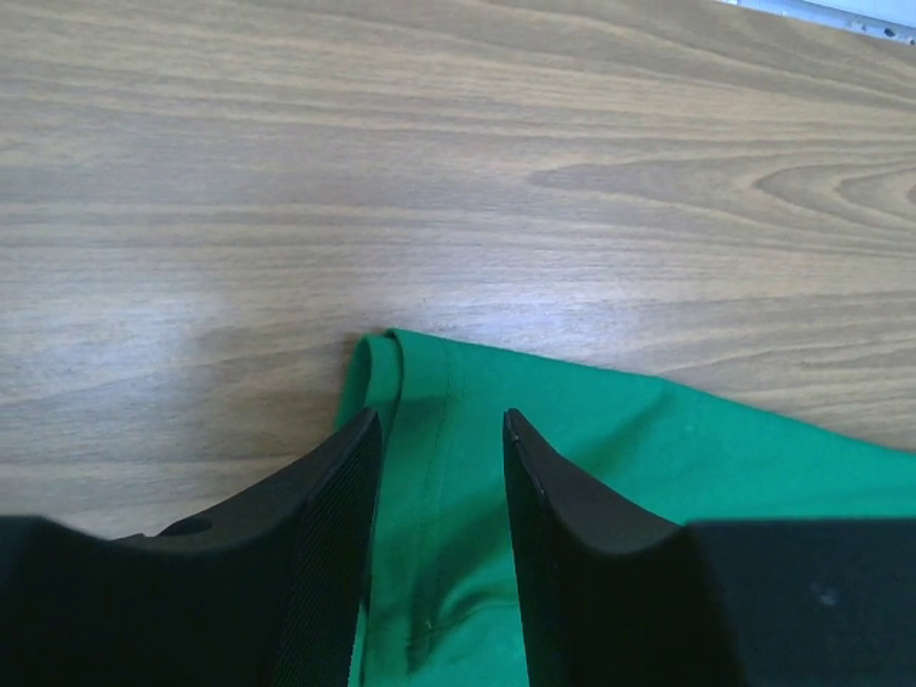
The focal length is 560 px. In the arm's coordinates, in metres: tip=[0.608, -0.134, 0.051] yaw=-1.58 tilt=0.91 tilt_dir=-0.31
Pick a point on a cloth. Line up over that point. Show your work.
Cloth: at (692, 454)
Where the gripper would land: (417, 402)
Gap right in the image ≈ 0.104 m
Gap up in the image ≈ -0.024 m
Image right, in the arm's axes = (cos(yaw), sin(yaw)) = (cos(-1.58), sin(-1.58)) = (-0.009, -1.000)
Image up, in the arm's axes = (-sin(yaw), cos(yaw)) = (1.000, -0.009)
Move = gap right * image right + gap up * image up = 0.104 * (-0.009, -1.000) + (-0.024) * (1.000, -0.009) = (-0.025, -0.104) m
New position = tip + move = (0.608, -0.134) + (-0.025, -0.104) = (0.583, -0.238) m
Length of the move = sqrt((-0.025)^2 + (-0.104)^2) = 0.107 m
Lined up before moving (within 0.02 m)? 0.107 >= 0.02, so no
